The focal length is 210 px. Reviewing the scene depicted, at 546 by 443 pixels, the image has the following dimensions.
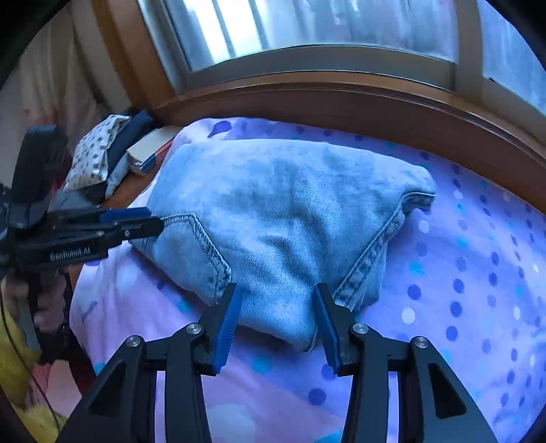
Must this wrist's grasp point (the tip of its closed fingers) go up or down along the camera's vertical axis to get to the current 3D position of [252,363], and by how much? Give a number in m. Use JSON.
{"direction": "down", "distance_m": 0.056}

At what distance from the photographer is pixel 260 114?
323 millimetres

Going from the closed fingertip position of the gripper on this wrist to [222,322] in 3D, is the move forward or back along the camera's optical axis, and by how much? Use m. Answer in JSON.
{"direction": "back", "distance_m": 0.047}

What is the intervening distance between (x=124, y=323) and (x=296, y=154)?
23.2 centimetres

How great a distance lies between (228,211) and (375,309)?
0.127 metres

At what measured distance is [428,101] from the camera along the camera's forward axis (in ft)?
0.551

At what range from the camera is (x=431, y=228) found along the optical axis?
0.147 m

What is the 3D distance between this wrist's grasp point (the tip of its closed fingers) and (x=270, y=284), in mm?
13

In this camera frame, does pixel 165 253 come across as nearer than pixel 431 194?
No

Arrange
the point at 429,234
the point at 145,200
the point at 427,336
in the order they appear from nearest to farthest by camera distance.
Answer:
the point at 427,336 → the point at 429,234 → the point at 145,200

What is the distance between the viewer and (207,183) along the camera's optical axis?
169 mm

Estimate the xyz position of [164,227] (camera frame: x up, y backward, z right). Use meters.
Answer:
(0.003, -0.169, -0.097)

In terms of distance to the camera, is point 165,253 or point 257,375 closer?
point 257,375

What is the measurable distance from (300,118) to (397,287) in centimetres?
27.4

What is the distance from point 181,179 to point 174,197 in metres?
0.026

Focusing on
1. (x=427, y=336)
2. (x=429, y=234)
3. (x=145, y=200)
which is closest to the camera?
(x=427, y=336)

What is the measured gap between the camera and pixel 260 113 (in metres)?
0.323

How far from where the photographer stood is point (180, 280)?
156mm

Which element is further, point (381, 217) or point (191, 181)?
point (191, 181)

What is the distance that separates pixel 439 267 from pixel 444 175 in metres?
0.123

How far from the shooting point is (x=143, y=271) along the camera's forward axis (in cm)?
19.5

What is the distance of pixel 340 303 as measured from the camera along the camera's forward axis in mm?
112

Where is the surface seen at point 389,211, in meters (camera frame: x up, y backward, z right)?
(0.012, -0.113, 0.069)

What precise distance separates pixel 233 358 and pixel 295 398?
0.053 metres

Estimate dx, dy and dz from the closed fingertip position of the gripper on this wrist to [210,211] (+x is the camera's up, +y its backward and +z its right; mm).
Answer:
(51, -23, -49)

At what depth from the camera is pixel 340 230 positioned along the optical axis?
119 mm

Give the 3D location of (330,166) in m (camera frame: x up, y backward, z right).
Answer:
(0.045, -0.139, 0.039)
